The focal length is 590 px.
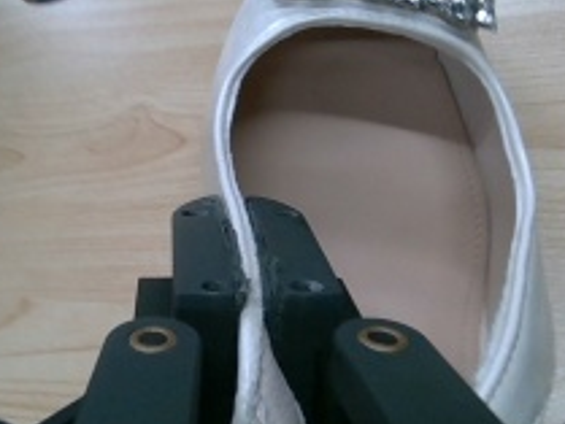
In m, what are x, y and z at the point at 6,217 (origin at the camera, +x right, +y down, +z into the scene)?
(-0.103, 0.002, 0.206)

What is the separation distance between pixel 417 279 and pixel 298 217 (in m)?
0.060

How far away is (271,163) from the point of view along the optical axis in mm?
190

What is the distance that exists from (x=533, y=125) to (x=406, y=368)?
13.0cm

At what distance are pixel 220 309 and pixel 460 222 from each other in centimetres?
11.0

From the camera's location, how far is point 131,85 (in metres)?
0.221

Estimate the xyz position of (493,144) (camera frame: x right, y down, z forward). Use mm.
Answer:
(56, -18, 171)

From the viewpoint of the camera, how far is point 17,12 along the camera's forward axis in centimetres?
25.7

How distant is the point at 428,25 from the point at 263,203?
0.066 metres

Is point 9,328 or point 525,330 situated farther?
point 9,328

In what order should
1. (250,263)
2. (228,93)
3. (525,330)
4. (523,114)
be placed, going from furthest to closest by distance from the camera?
(523,114) > (228,93) > (525,330) > (250,263)

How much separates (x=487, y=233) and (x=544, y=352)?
0.040m

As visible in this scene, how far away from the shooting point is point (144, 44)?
0.229m

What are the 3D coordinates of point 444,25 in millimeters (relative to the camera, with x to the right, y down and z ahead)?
(40, -48, 159)

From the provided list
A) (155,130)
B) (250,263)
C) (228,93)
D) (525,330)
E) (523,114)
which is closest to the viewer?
(250,263)

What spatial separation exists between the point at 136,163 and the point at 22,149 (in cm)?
5.3

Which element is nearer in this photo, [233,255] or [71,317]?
[233,255]

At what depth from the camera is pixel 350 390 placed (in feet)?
0.231

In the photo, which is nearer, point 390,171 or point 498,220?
point 498,220

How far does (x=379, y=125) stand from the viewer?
18.9 cm

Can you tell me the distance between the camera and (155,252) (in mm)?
186

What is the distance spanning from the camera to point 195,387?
0.064 metres

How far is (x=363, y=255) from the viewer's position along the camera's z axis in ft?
0.569
